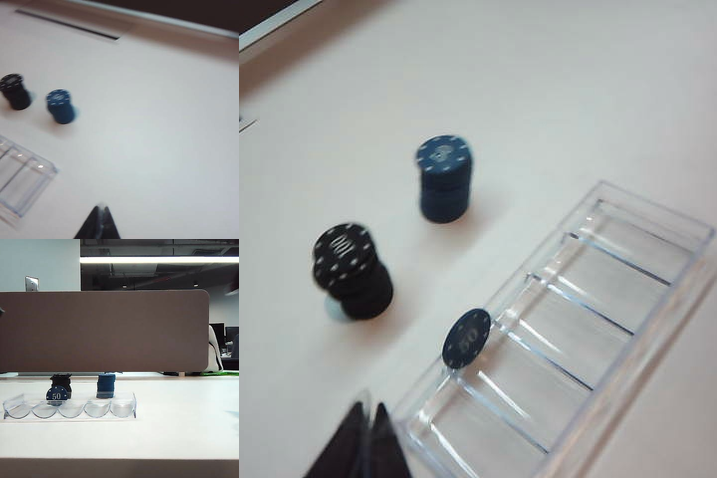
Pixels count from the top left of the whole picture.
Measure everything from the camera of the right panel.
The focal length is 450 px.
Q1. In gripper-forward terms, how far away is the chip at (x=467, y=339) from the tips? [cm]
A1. 13.3 cm

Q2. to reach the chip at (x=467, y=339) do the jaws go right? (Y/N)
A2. Y

